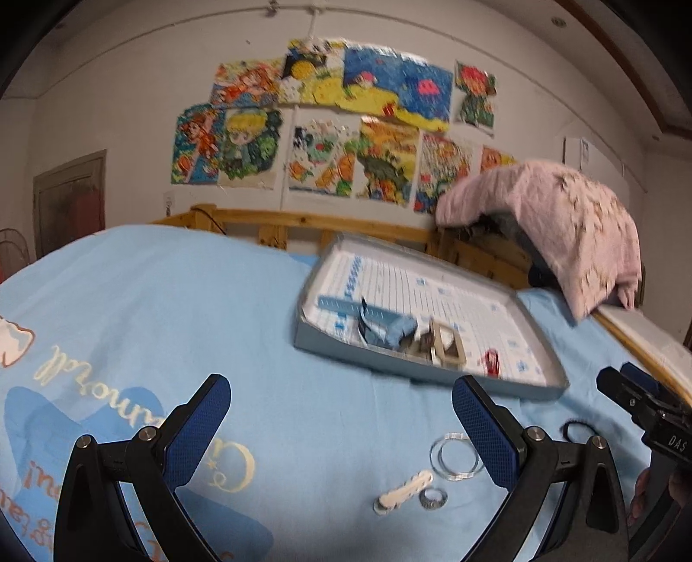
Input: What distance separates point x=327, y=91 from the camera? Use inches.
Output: 33.2
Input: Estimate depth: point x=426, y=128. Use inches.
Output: 37.0
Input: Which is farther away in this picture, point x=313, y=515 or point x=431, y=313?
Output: point x=431, y=313
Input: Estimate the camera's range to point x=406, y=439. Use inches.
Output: 7.8
